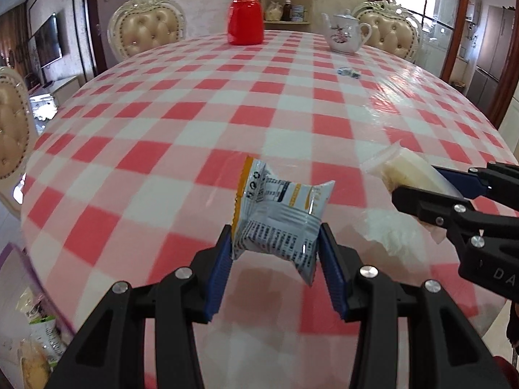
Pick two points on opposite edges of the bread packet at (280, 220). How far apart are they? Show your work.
Physical size ≈ 4.5 cm
Edge pixels: (234, 211), (319, 229)
Apparent size = √((319 − 234)² + (229 − 211)²) = 87 px
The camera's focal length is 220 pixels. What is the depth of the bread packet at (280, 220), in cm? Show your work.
Depth = focal length × physical size ÷ apparent size = 220 × 4.5 ÷ 87 = 11.4 cm
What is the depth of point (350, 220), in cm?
18.6
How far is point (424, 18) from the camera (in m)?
1.149
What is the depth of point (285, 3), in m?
1.183
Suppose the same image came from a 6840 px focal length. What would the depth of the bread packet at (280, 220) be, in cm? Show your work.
Depth = focal length × physical size ÷ apparent size = 6840 × 4.5 ÷ 87 = 353.8 cm
